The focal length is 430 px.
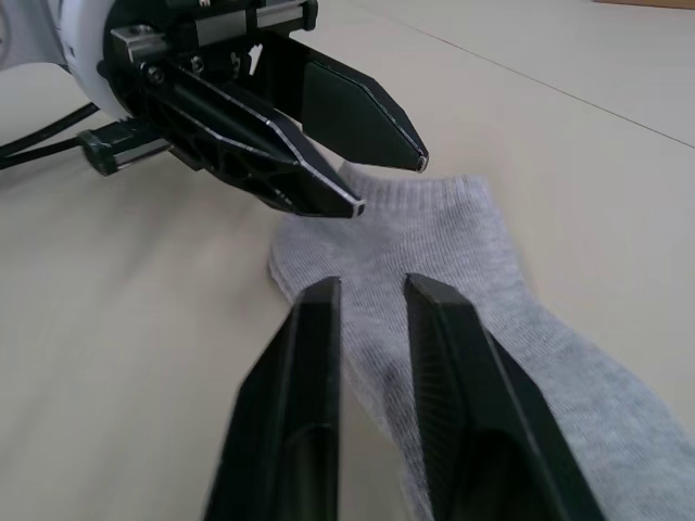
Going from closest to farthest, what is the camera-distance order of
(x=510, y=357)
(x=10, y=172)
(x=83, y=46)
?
(x=510, y=357), (x=83, y=46), (x=10, y=172)

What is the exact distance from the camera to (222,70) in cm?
14.4

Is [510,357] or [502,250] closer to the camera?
[510,357]

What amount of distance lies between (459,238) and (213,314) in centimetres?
10.0

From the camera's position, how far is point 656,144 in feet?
0.829

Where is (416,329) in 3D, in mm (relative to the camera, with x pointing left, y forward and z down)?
(-13, 86, 14)

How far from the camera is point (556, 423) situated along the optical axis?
0.060 m

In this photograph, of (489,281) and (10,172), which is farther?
(10,172)

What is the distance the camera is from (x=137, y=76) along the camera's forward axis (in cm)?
12.9

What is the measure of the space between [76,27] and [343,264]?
118mm

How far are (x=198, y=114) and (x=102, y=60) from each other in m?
0.045

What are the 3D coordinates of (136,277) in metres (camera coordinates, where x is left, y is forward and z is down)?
(0.093, 0.185, 0.009)

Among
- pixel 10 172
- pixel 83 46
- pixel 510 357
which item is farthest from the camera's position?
pixel 10 172

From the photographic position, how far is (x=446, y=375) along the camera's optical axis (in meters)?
0.065

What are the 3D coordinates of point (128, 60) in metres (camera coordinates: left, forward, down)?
(0.066, 0.126, -0.059)

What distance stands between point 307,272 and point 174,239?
0.074 metres

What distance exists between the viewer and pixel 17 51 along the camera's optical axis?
158mm

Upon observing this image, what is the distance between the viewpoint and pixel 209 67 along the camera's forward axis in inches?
5.48

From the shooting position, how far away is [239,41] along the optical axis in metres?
0.144

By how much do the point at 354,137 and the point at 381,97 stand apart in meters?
0.019

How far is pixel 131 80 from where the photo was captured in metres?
0.134

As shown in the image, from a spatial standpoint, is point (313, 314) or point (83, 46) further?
point (83, 46)

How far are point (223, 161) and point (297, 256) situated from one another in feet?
0.211
